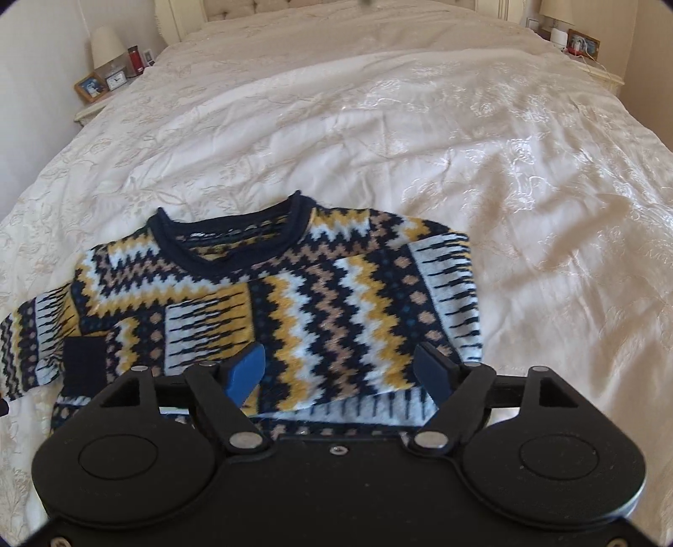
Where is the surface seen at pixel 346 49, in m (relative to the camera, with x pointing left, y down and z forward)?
(-0.018, -0.638, 0.713)

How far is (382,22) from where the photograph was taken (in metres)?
0.82

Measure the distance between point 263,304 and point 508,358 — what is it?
209 millimetres

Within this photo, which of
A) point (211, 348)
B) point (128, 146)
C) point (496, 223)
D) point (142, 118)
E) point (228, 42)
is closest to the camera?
point (211, 348)

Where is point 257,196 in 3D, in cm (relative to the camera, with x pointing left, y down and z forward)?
(9.7, -9.3, 35.0)

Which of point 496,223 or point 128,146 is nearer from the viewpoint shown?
point 496,223

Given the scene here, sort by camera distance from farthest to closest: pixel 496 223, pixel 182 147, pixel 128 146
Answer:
pixel 128 146 → pixel 182 147 → pixel 496 223

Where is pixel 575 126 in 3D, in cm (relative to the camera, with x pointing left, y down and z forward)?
(-45.3, -28.9, 42.5)

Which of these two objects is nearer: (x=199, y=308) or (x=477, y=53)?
(x=199, y=308)

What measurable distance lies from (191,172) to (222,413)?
0.40 m

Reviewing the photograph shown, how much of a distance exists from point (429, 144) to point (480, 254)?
19.0cm

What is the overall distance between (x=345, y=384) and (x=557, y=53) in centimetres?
131.4

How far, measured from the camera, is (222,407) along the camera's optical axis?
0.07 metres

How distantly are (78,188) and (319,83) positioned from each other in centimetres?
53.3

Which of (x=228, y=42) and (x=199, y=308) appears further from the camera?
(x=228, y=42)

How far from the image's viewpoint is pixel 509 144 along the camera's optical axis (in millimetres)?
360

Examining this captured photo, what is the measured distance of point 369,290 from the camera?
260mm

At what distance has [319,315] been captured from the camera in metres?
0.25

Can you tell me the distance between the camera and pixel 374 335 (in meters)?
0.24

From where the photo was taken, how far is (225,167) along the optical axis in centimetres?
38.1

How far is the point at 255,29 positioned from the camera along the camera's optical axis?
2.884 ft

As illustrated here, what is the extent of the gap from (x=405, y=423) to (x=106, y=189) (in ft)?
1.79

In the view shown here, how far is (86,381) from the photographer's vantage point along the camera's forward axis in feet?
0.74
